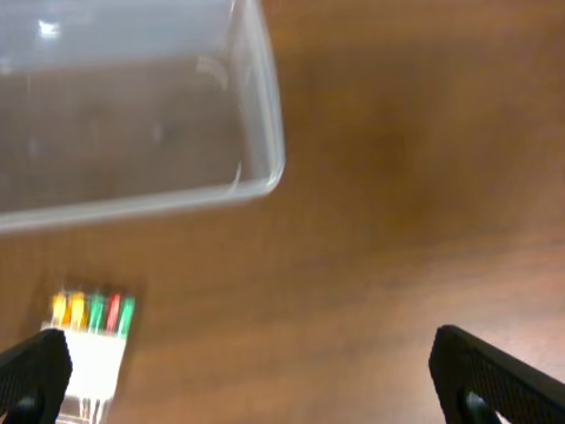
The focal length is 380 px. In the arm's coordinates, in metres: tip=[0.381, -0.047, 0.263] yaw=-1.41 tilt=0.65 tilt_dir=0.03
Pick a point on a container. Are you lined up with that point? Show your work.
Container: pixel (82, 111)
Spot straight below the gripper: (223, 303)
Gap right in the picture ≈ -0.144 m
Gap up in the picture ≈ 0.184 m
Picture right, in the arm's axes = (cos(yaw), sin(yaw)) = (cos(-1.41), sin(-1.41)) = (0.160, -0.987)
Picture up, in the arm's axes = (-sin(yaw), cos(yaw)) = (0.987, 0.160)
Move = gap right * picture right + gap up * picture up = -0.144 * (0.160, -0.987) + 0.184 * (0.987, 0.160) = (0.159, 0.172) m
New position = tip + move = (0.381, -0.047) + (0.159, 0.172) = (0.540, 0.125) m
Length of the move = sqrt(0.159^2 + 0.172^2) = 0.234 m
Lined up (within 0.02 m)? 0.234 >= 0.02, so no
